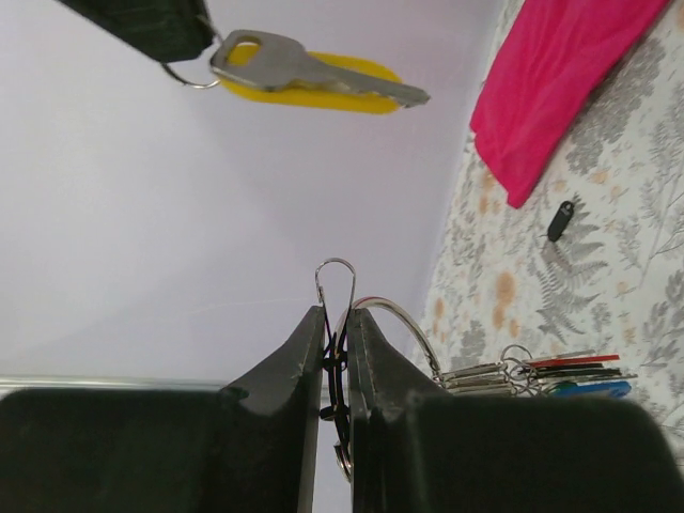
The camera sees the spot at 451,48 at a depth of 65.8 cm.
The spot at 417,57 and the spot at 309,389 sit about 69.0 cm from each other.
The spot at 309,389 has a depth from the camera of 7.5 cm.
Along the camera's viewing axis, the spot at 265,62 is 9.3 cm out.
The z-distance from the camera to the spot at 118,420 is 3.2 cm.
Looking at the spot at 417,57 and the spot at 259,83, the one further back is the spot at 417,57.
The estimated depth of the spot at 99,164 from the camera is 66.3 cm.
